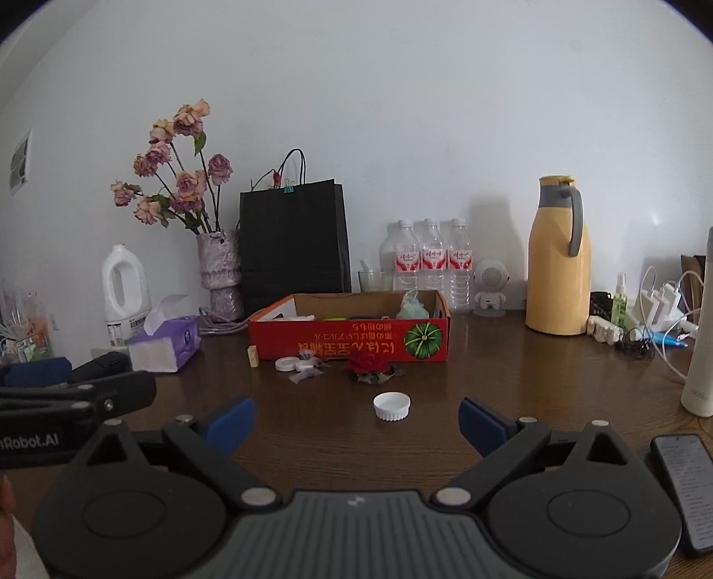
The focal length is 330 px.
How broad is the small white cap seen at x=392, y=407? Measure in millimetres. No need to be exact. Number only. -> 39
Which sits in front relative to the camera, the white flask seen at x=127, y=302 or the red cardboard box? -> red cardboard box
